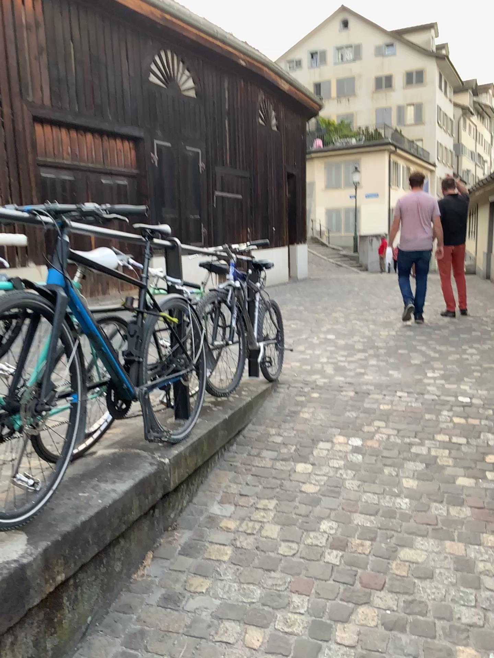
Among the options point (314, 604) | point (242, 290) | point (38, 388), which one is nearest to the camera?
point (38, 388)

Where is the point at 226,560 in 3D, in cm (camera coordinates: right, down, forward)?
(-9, 96, 226)

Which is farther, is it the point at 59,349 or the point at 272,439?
the point at 272,439

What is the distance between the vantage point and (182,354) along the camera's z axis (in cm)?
278

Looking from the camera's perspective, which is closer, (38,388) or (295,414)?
(38,388)

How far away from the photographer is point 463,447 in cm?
316

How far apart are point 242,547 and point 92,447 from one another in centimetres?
78

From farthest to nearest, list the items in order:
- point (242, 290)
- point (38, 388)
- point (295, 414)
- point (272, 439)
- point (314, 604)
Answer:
point (242, 290) > point (295, 414) > point (272, 439) > point (314, 604) > point (38, 388)

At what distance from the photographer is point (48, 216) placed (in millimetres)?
1774

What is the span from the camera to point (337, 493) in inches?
107

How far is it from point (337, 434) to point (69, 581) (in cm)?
198

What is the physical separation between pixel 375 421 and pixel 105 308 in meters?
2.02

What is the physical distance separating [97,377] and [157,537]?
826 mm

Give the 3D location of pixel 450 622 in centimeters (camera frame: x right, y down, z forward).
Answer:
(70, 102, 189)

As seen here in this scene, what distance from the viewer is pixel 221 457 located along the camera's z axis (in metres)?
3.16

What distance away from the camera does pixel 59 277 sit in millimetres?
1778

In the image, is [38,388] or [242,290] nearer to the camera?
[38,388]

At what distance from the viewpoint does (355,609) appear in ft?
6.43

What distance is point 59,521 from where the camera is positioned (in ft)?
5.75

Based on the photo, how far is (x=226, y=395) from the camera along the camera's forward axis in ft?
11.3

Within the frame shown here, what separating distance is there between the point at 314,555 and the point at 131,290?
1351 mm

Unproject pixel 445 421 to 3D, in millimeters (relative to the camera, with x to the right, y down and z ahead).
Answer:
(1264, 606, 3523)

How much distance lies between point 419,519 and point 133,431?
140cm
